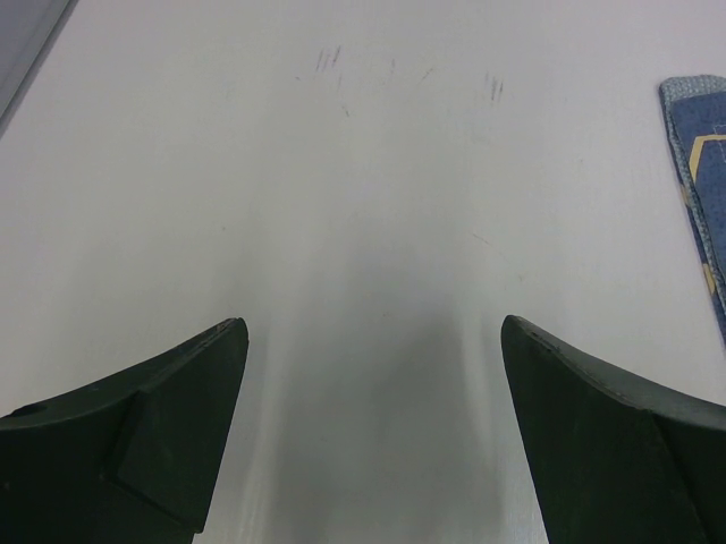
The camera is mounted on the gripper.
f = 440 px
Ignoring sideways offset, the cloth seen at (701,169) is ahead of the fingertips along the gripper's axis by 87mm.
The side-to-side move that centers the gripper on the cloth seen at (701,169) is 152mm right.
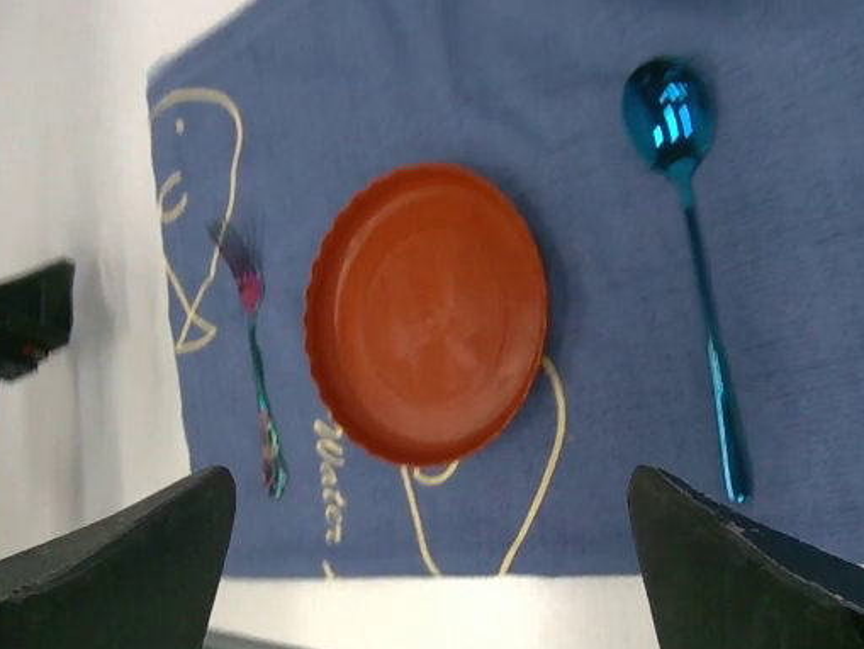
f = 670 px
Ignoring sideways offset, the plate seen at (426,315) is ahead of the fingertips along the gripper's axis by 211mm.
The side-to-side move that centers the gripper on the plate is 7mm left.
